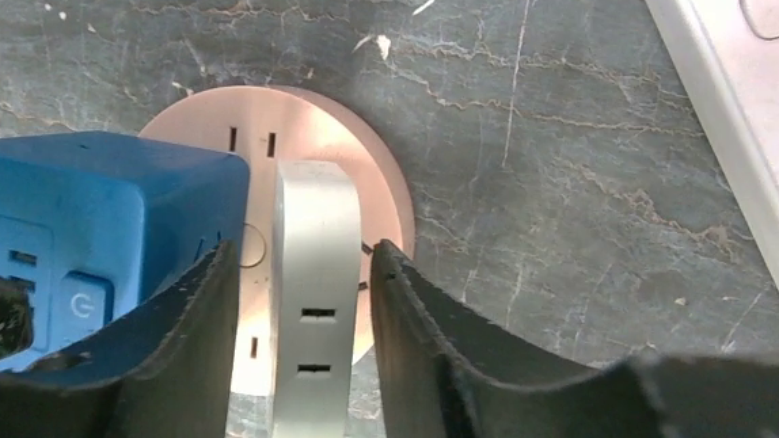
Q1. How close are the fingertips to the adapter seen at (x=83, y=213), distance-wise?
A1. The gap is 2.1 inches.

